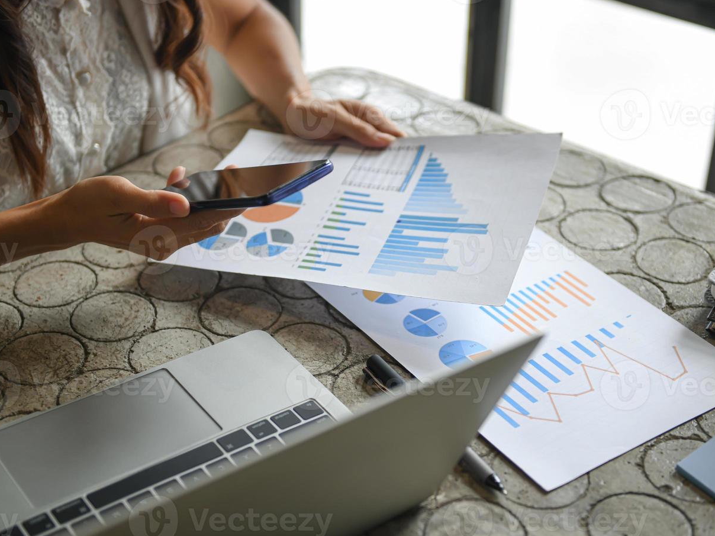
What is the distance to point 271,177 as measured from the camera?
70 cm

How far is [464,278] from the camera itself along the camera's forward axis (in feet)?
2.16

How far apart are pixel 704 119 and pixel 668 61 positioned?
148mm

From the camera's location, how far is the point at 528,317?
0.67 m

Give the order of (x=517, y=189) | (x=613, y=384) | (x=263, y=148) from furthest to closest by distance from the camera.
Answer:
(x=263, y=148) > (x=517, y=189) > (x=613, y=384)

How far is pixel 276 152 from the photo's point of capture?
2.91 feet

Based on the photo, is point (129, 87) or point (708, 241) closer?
point (708, 241)

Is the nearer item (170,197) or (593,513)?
(593,513)

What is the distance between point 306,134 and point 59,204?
35 cm

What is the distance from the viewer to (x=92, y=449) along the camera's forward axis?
53 cm

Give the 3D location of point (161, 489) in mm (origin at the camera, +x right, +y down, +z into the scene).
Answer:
(-135, 152, 497)

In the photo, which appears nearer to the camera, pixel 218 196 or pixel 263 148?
pixel 218 196

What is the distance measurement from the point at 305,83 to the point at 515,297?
47 cm

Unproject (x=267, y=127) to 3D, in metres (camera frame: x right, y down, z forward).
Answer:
(-0.12, -0.19, 0.97)

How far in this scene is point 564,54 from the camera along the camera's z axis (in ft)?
5.27

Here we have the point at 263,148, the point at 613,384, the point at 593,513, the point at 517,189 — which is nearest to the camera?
the point at 593,513

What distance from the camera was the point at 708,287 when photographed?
2.21 feet

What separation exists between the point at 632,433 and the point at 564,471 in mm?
69

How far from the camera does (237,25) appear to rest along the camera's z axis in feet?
3.49

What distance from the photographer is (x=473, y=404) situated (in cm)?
43

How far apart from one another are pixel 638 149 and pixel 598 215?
2.71 feet

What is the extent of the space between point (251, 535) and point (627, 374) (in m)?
0.35

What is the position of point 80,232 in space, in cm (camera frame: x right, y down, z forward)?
(-26, -3, 67)
